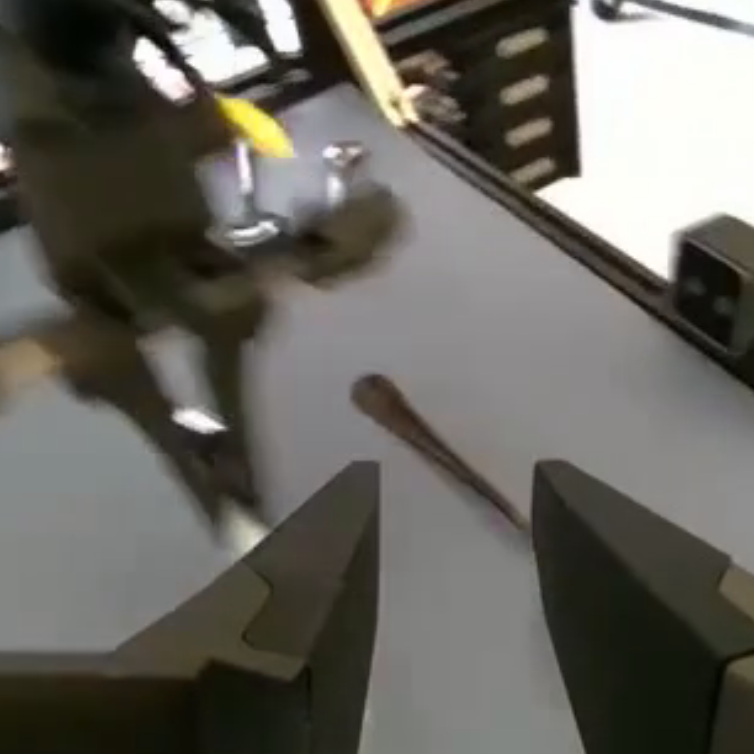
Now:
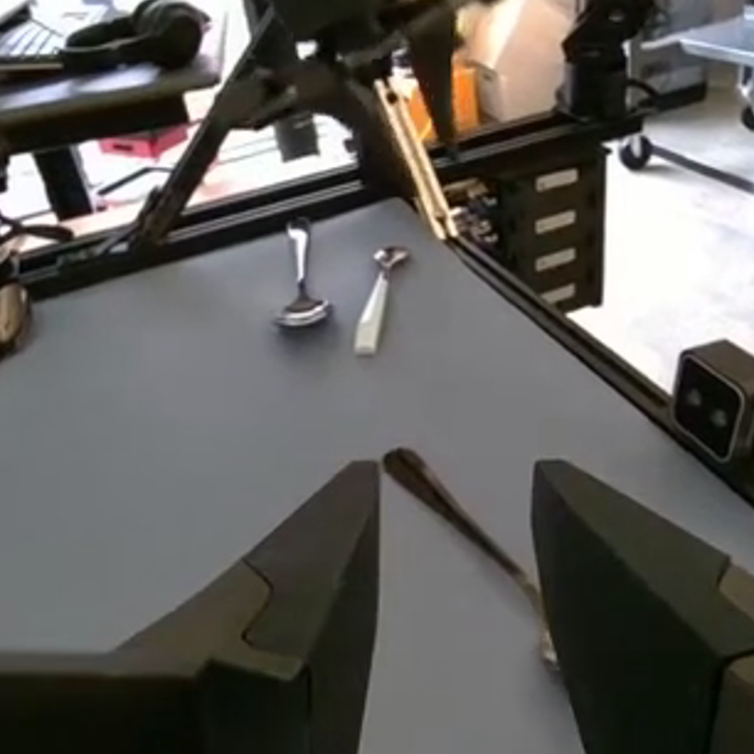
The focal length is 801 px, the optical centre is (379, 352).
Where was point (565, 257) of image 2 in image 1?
[540, 128]
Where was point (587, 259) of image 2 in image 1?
[563, 128]
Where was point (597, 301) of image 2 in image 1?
[575, 171]
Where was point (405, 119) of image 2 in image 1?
out of view
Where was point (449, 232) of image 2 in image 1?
[407, 118]
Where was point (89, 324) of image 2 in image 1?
[23, 268]
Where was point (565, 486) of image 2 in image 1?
on the gripper
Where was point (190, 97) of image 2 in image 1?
out of view
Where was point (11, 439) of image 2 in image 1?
out of view
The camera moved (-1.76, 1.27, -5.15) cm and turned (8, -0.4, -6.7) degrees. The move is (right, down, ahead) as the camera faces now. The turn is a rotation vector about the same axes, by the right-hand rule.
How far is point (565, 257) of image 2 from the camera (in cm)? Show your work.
Same point in image 1: (540, 128)
Lens distortion: small
Corrected for the turn = (540, 128) rotated by (-8, 0.4, 6.7) degrees = (559, 264)
Disparity in y = 264 - 257 = 7 px, too small to triangulate
Depth ~ 83.4 cm
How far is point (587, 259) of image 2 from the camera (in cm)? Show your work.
Same point in image 1: (563, 128)
Lens distortion: small
Corrected for the turn = (563, 128) rotated by (-8, 0.4, 6.7) degrees = (582, 267)
Disparity in y = 267 - 259 = 8 px, too small to triangulate
Depth ~ 84.7 cm
